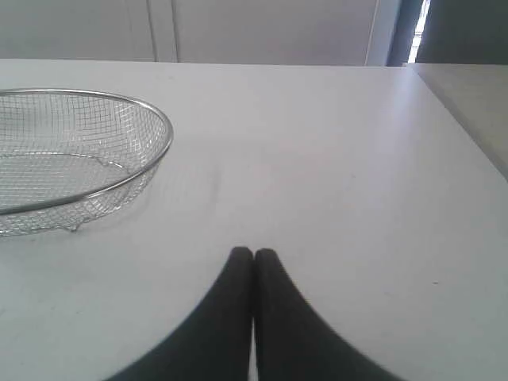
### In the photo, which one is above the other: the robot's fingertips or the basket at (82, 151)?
the basket at (82, 151)

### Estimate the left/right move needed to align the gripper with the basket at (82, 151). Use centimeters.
19.6 left

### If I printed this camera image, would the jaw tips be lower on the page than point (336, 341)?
no

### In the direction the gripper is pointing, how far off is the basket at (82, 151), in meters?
0.339

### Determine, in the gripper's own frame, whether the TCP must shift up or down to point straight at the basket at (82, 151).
down

